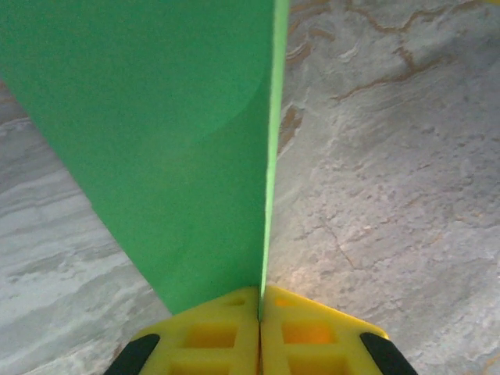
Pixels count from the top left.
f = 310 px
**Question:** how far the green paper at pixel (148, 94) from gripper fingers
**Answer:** 2.7 inches.

